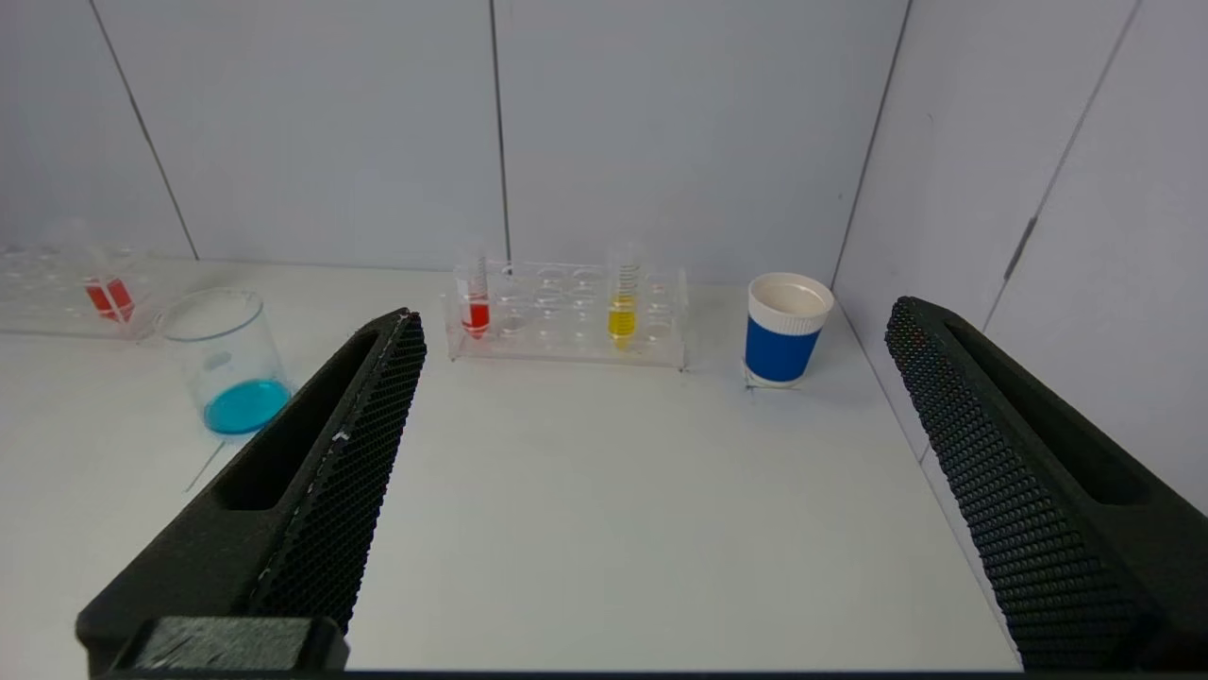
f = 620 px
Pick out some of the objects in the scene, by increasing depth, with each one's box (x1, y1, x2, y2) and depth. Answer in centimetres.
1. clear plastic beaker: [157, 289, 291, 435], 47.3 cm
2. test tube with yellow liquid: [608, 243, 641, 350], 58.7 cm
3. blue and white cup: [744, 273, 834, 387], 58.8 cm
4. test tube with red liquid: [458, 250, 490, 339], 59.1 cm
5. clear test tube rack: [0, 245, 193, 340], 61.4 cm
6. clear test tube rack: [442, 261, 688, 370], 67.2 cm

